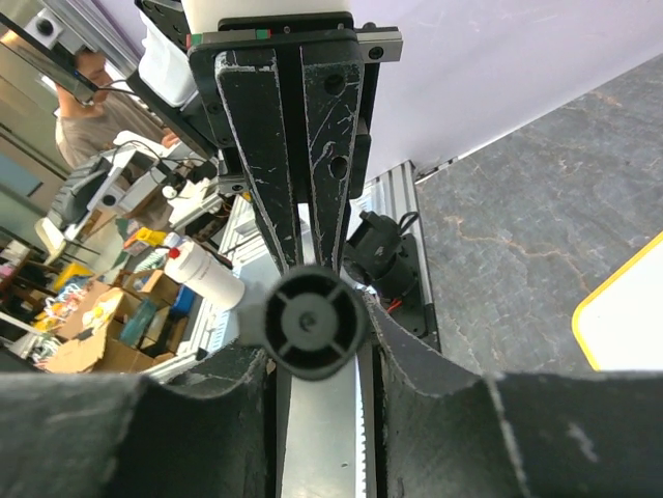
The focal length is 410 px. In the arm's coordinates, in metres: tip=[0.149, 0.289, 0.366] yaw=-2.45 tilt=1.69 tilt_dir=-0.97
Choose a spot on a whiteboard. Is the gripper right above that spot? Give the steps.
Whiteboard: at (617, 322)
Going straight down, the gripper lands: below the image
Error right in the image ≈ 0.114 m
Error up in the image ≈ 0.127 m
Image right, in the arm's axes = (cos(yaw), sin(yaw)) = (cos(-2.45), sin(-2.45)) = (-0.770, -0.638)
Image up, in the arm's axes = (-sin(yaw), cos(yaw)) = (0.638, -0.770)
Move = error right × image right + error up × image up = 0.114 × (-0.770, -0.638) + 0.127 × (0.638, -0.770) = (-0.007, -0.171) m
New position = tip + move = (0.149, 0.289) + (-0.007, -0.171) = (0.142, 0.118) m
Distance to move = √((-0.007)² + (-0.171)²) = 0.171 m
Lined up (within 0.02 m)? 0.171 ≥ 0.02, so no
